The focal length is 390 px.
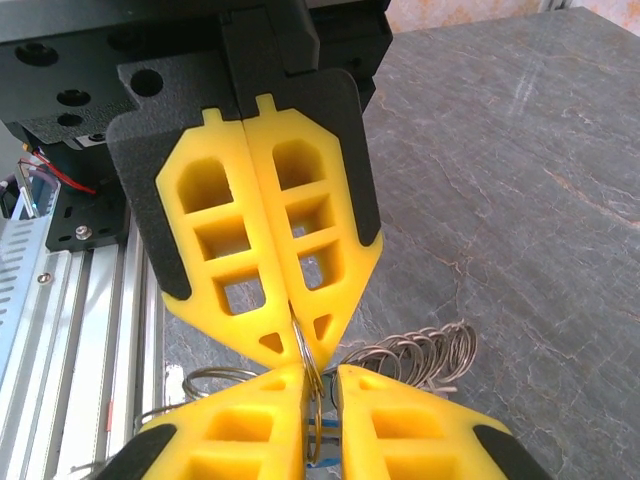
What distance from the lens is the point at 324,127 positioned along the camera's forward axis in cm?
8.8

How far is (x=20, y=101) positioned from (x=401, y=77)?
1.699 feet

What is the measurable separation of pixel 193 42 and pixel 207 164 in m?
0.026

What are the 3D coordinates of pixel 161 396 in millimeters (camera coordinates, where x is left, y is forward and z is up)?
(113, 270, -111)

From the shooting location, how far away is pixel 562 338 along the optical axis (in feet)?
0.936

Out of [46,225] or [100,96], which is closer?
[100,96]

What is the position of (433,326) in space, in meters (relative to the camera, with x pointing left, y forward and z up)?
(-0.083, 0.295, -0.068)

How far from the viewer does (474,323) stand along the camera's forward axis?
0.969 feet

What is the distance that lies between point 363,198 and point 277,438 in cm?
5.5

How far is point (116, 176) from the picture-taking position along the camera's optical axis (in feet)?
1.295

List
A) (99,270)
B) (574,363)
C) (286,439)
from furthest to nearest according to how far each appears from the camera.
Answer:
(99,270), (574,363), (286,439)

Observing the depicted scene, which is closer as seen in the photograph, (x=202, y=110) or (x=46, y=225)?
(x=202, y=110)

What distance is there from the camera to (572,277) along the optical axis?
12.53 inches

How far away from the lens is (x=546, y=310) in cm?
30.0

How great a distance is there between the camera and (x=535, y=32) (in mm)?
612

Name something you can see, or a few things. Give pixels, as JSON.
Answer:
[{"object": "blue key tag", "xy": [325, 432]}]

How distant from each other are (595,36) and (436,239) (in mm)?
510

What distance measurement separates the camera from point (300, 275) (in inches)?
3.63
